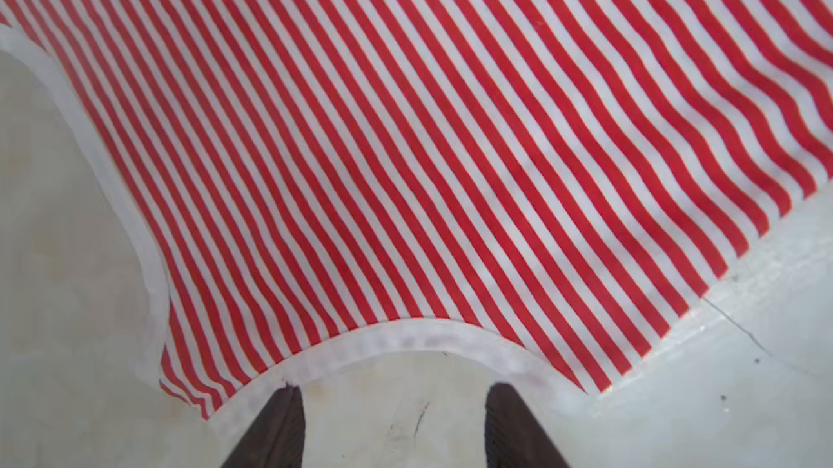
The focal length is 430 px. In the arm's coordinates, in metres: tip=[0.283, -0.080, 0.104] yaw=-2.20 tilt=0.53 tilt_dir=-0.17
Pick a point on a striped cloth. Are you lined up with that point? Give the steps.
Striped cloth: at (466, 58)
Going straight down, the gripper lands at: (438, 299)
Offset right in the image ≈ 0.012 m
Offset up in the image ≈ 0.095 m
Image right, in the arm's axes = (cos(yaw), sin(yaw)) = (cos(-2.20), sin(-2.20)) = (-0.589, -0.808)
Image up, in the arm's axes = (-sin(yaw), cos(yaw)) = (0.808, -0.589)
Move = offset right × image right + offset up × image up = 0.012 × (-0.589, -0.808) + 0.095 × (0.808, -0.589) = (0.070, -0.066) m
Goal = tip + move = (0.283, -0.080) + (0.070, -0.066) = (0.353, -0.146) m
Distance to move = √(0.070² + (-0.066)²) = 0.096 m
Lined up (within 0.02 m)? 0.096 ≥ 0.02, so no
